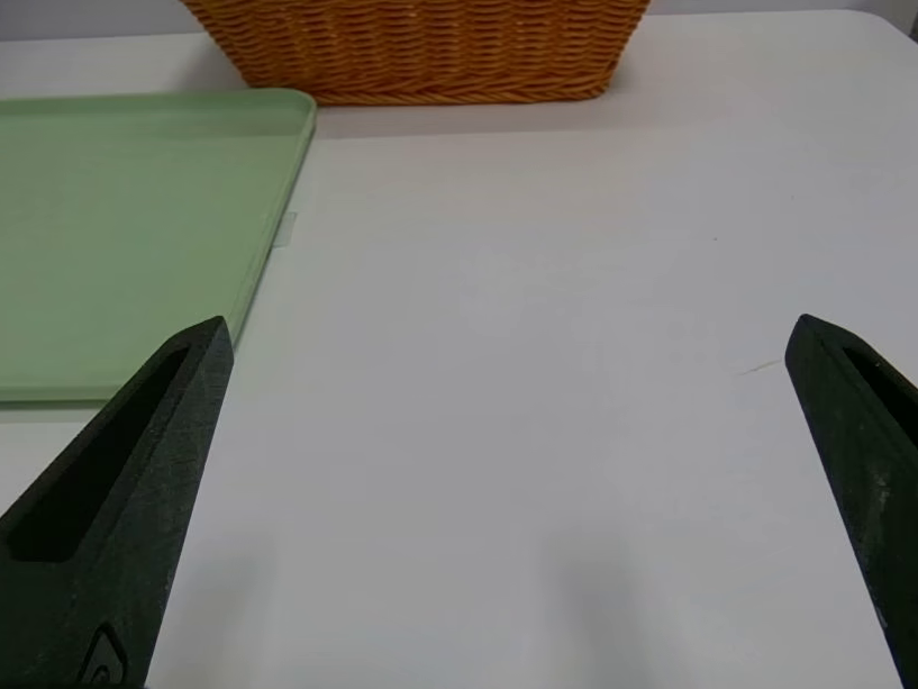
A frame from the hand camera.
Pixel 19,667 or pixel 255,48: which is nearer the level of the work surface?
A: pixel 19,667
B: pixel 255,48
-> B
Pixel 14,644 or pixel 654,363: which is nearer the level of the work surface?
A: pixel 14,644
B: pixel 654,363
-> B
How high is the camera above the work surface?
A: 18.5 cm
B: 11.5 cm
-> A
